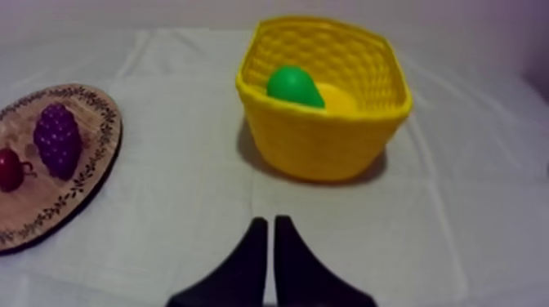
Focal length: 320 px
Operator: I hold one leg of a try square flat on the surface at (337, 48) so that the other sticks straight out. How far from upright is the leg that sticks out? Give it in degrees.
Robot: 85
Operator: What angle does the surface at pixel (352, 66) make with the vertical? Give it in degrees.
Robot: 11
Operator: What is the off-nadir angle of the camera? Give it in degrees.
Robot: 44
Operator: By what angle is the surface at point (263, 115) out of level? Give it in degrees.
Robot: 78
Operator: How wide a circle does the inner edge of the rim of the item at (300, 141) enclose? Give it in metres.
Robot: 0.214
